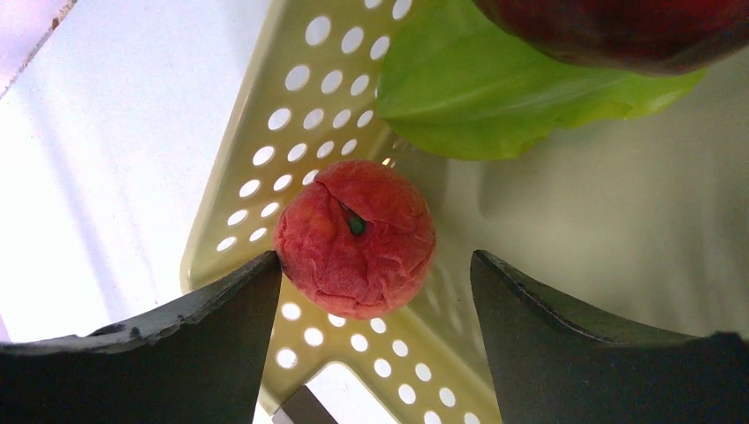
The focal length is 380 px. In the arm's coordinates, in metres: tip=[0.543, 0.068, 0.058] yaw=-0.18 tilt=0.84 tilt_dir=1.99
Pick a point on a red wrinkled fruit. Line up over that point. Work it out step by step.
Red wrinkled fruit: pixel (355, 238)
Where the gripper would land: (376, 257)
Offset right in the image ≈ 0.002 m
Offset up in the image ≈ 0.013 m
Image right, in the arm's axes = (cos(yaw), sin(yaw)) = (cos(-0.18), sin(-0.18)) = (0.984, -0.179)
Image up, in the arm's axes = (-sin(yaw), cos(yaw)) = (0.179, 0.984)
Move = offset right * image right + offset up * image up = 0.002 * (0.984, -0.179) + 0.013 * (0.179, 0.984) = (0.004, 0.012) m
Goal = tip + move = (0.543, 0.068) + (0.004, 0.012) = (0.547, 0.080) m
Length of the move = sqrt(0.004^2 + 0.012^2) = 0.013 m
Lined up already (within 0.02 m)? 0.013 < 0.02, so yes
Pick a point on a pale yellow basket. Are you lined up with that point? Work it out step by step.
Pale yellow basket: pixel (291, 116)
Where the gripper would land: (376, 257)
Offset right in the image ≈ -0.016 m
Offset up in the image ≈ 0.053 m
Image right, in the arm's axes = (cos(yaw), sin(yaw)) = (cos(-0.18), sin(-0.18)) = (0.984, -0.179)
Image up, in the arm's axes = (-sin(yaw), cos(yaw)) = (0.179, 0.984)
Move = offset right * image right + offset up * image up = -0.016 * (0.984, -0.179) + 0.053 * (0.179, 0.984) = (-0.006, 0.055) m
Goal = tip + move = (0.543, 0.068) + (-0.006, 0.055) = (0.537, 0.123) m
Length of the move = sqrt((-0.006)^2 + 0.055^2) = 0.055 m
Lined up (within 0.02 m)? 0.055 >= 0.02, so no
